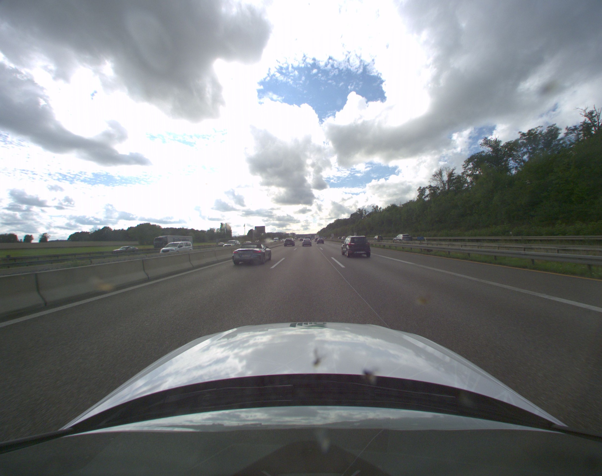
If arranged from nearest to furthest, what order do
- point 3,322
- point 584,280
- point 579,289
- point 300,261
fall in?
1. point 3,322
2. point 579,289
3. point 584,280
4. point 300,261

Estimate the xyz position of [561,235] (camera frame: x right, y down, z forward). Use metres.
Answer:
(23.92, -0.15, 21.00)

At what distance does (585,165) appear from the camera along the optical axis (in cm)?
2451

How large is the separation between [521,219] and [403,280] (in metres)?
31.9

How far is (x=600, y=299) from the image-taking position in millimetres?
4970

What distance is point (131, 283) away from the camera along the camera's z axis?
8.22 meters

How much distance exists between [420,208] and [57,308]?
196ft

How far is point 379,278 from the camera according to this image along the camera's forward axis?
26.7 feet

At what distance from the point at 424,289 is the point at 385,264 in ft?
18.8

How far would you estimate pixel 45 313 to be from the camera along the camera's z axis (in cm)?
499

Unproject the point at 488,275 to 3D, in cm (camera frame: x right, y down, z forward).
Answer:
(666, 140, 819)

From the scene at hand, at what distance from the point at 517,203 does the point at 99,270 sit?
40.3 meters

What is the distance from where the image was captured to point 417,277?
8087 mm

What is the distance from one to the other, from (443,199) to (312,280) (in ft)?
160

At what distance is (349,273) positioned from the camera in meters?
9.42

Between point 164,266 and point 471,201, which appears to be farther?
point 471,201

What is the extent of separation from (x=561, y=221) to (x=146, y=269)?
33513mm

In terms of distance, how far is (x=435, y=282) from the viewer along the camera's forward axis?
7.15 m

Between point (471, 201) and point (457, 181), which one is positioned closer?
point (471, 201)

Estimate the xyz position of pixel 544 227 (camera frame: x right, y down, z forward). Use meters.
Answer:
(24.03, -0.86, 22.59)

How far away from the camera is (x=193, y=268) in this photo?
1250cm

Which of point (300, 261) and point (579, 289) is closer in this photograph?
point (579, 289)

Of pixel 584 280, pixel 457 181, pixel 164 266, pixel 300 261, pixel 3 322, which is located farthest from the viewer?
pixel 457 181
